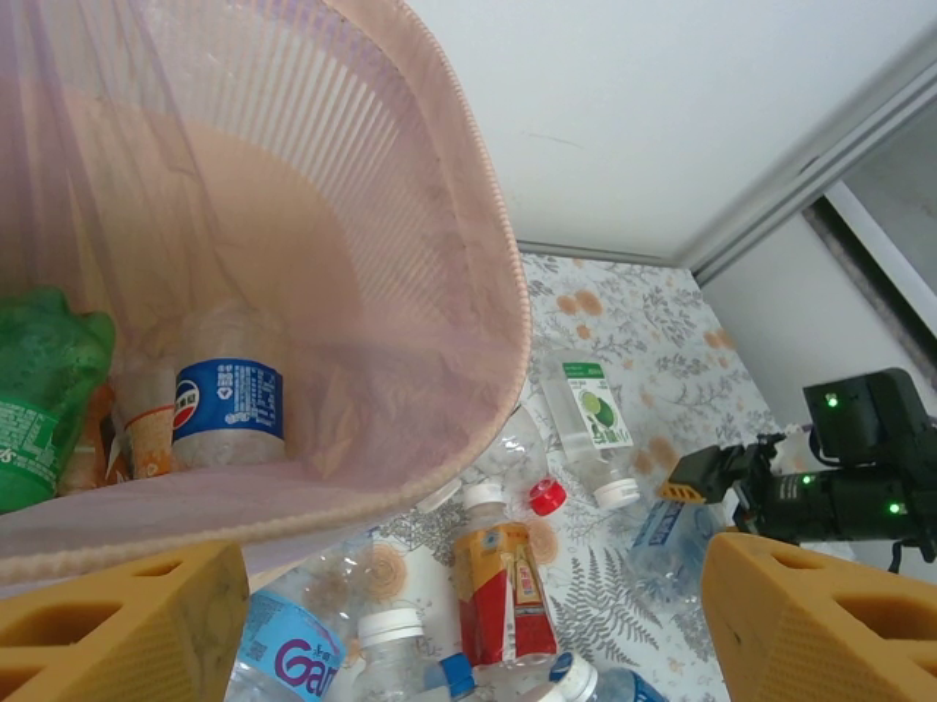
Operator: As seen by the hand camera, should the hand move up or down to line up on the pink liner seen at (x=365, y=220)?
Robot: up
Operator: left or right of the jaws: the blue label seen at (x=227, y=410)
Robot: left
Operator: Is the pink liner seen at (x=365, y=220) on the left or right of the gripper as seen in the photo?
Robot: left
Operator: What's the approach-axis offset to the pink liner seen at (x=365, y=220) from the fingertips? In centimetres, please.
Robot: 19.5 cm
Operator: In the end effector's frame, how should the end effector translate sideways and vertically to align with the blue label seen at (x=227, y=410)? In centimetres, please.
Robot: left: 12.5 cm, down: 8.3 cm
